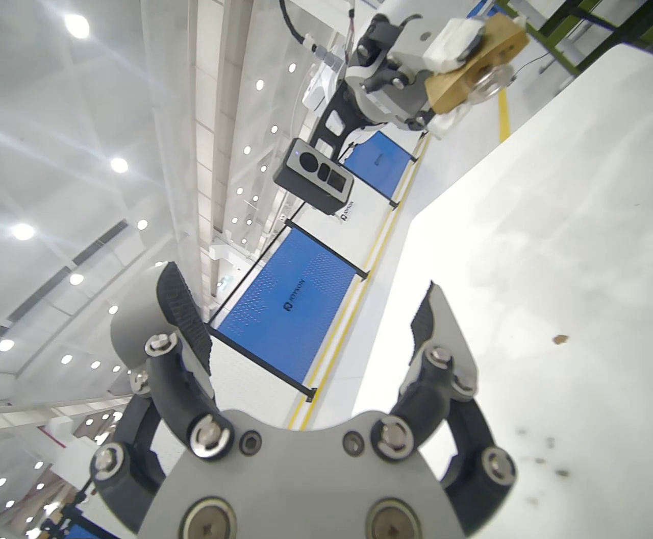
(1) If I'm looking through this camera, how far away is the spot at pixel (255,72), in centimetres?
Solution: Maybe 447.2 centimetres.
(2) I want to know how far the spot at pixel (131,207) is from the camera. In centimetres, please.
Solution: Looks like 459.6 centimetres.
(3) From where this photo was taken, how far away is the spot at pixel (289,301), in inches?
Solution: I'd say 95.4 inches.
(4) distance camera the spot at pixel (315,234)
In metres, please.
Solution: About 2.869 metres from the camera.
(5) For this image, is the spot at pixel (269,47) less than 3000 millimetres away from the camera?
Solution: no
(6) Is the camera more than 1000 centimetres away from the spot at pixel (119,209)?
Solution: no
